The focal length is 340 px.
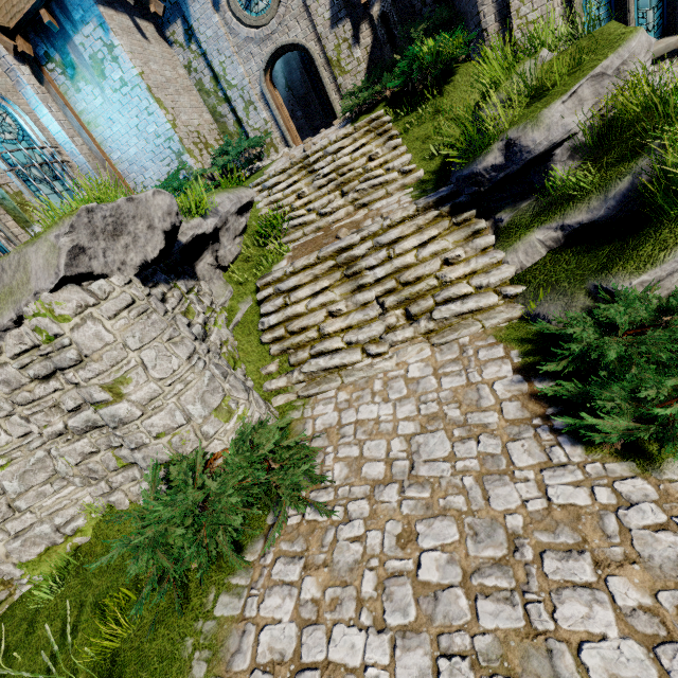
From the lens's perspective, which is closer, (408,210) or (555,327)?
(555,327)

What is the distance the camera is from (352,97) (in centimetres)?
1091

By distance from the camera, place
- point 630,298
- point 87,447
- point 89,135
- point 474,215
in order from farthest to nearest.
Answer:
1. point 89,135
2. point 474,215
3. point 87,447
4. point 630,298

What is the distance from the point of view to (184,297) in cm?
662

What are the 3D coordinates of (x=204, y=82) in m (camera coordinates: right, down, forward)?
(-4.95, -9.50, 12.53)

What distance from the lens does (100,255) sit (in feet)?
15.6

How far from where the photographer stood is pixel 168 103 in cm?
1101

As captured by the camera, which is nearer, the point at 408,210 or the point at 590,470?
the point at 590,470

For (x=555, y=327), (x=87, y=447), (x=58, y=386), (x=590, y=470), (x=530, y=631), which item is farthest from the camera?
(x=87, y=447)

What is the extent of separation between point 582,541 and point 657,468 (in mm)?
1087

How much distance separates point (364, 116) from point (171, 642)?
41.0ft

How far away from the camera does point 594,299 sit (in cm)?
449

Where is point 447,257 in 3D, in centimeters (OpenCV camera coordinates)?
(198, -148, 620)

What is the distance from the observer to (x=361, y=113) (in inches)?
421

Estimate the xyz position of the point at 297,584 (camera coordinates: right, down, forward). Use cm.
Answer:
(-45, 264, 365)

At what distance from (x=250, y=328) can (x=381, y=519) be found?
4914 millimetres

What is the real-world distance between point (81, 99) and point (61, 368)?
36.2ft

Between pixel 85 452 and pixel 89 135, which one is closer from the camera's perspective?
pixel 85 452

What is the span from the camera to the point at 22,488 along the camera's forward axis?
5.21m

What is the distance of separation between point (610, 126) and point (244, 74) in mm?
11926

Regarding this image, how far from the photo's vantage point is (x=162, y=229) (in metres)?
5.70

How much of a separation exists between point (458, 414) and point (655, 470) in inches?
77.7

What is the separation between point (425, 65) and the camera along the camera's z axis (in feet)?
28.5
